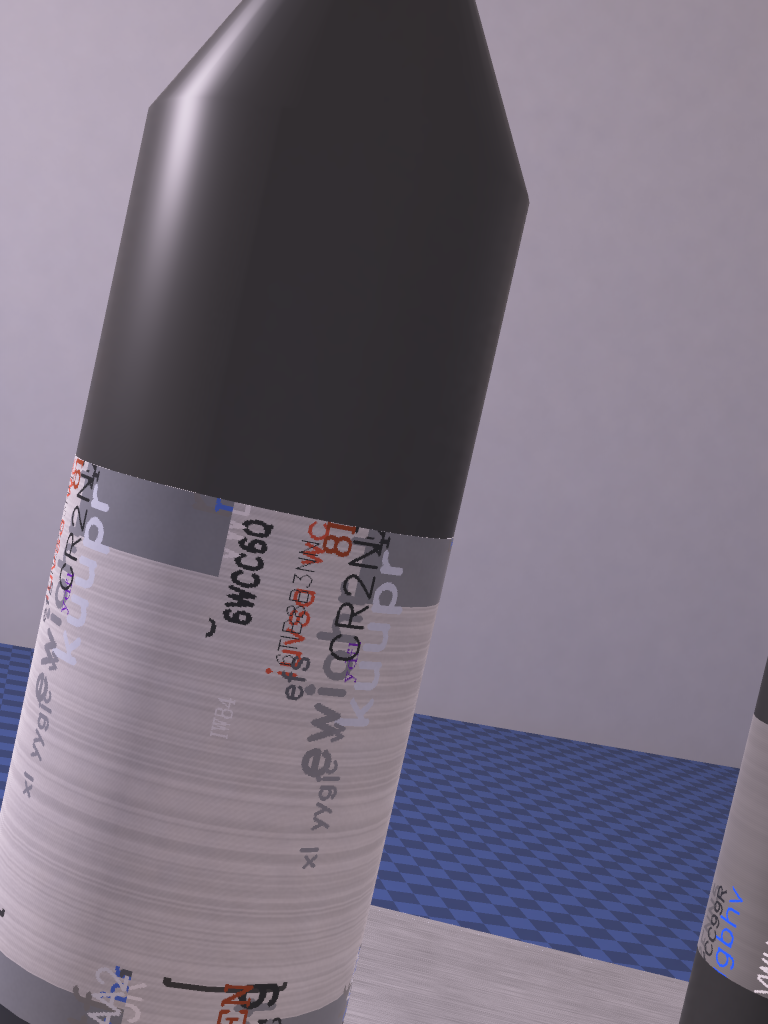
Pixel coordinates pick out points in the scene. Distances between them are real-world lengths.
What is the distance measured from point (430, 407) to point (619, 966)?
30.3 cm

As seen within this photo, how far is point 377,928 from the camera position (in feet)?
1.570

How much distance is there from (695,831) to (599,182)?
53.97 inches

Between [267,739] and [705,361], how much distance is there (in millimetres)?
2817

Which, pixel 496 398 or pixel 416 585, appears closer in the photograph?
pixel 416 585

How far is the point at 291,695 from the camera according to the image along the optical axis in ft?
0.876

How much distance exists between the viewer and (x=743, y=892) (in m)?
0.392

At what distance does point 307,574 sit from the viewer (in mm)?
265

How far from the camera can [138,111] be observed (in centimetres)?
261.8

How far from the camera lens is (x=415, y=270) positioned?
265 mm

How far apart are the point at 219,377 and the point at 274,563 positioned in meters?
0.038

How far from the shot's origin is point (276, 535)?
0.861 feet

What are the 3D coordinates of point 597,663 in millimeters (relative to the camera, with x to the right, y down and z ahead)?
(480, 340, 2975)

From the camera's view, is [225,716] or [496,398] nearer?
[225,716]

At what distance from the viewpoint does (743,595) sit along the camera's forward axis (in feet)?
9.979

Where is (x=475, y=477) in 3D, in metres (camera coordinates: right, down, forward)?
(0.198, -0.075, 2.861)

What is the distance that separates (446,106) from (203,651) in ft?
0.394

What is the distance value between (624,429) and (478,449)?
1.114 ft

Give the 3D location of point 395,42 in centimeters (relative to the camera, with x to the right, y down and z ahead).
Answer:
(0.2, -9.5, 26.8)

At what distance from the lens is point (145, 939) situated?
267 millimetres
